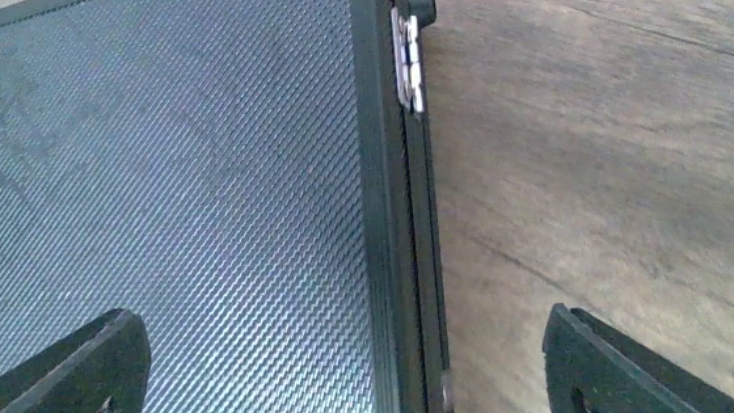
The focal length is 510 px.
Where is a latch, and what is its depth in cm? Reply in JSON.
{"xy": [405, 26], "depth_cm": 14.9}
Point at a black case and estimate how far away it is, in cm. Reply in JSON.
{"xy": [180, 138], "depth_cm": 15.4}
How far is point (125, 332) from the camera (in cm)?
8.5
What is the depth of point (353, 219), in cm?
12.7
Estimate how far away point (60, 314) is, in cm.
16.0
